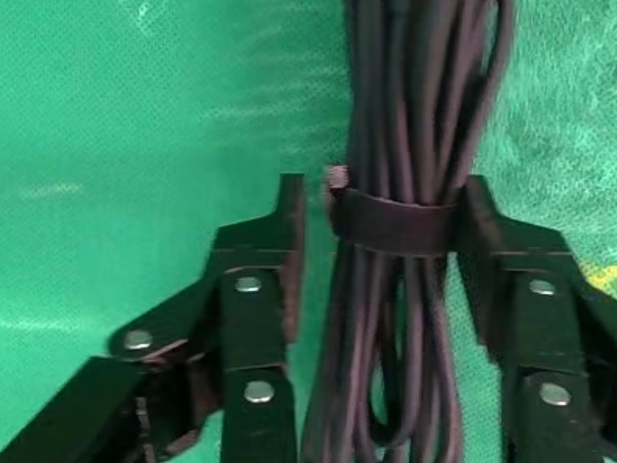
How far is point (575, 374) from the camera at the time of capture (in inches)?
3.82

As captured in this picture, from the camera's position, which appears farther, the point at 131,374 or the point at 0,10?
the point at 0,10

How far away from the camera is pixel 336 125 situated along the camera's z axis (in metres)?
0.169

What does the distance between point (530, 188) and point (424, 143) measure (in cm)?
3.9

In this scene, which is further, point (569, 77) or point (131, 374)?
point (569, 77)

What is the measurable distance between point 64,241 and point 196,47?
0.069 m

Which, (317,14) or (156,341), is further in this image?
(317,14)

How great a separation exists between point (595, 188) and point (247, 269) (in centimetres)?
9.0

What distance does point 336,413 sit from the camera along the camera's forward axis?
6.27 inches

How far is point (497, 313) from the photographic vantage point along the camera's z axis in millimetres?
126

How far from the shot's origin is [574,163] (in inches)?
6.33

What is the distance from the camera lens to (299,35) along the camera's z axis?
164mm

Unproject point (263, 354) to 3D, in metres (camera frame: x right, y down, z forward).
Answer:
(-0.007, 0.018, 0.105)

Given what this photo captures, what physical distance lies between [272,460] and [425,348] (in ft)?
0.245

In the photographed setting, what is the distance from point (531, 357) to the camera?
10.0 cm

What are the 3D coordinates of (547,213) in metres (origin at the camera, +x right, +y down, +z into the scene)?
(0.060, -0.004, 0.166)

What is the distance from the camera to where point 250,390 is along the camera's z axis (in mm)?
98

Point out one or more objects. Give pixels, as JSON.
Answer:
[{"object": "data cable", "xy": [422, 5]}]
